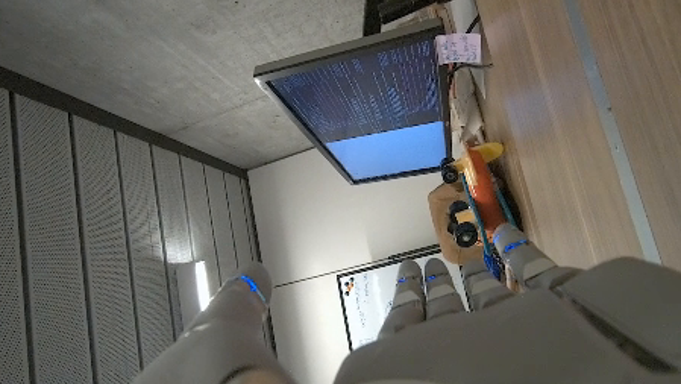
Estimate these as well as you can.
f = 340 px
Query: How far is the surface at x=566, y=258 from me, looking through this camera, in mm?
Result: About 387 mm
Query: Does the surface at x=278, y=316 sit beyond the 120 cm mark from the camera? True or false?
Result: True
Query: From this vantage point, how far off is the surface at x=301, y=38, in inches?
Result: About 61.3 in
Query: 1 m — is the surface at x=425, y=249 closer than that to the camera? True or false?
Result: False
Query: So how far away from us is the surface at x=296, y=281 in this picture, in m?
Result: About 2.450 m
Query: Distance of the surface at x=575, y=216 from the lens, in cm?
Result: About 33.5 cm
